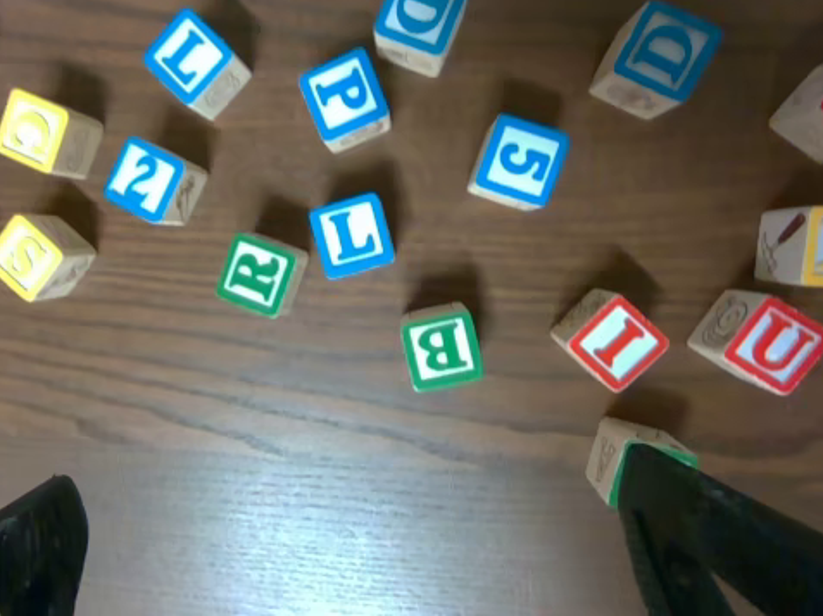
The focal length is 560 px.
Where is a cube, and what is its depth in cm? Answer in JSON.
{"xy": [194, 62], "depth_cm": 23.6}
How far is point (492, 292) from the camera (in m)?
0.260
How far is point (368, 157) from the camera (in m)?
0.261
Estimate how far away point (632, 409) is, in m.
0.257
